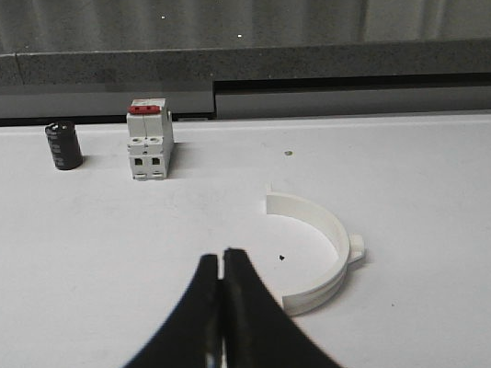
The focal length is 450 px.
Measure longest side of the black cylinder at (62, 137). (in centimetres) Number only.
5

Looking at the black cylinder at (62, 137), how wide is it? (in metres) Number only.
0.03

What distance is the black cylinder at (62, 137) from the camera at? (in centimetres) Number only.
48

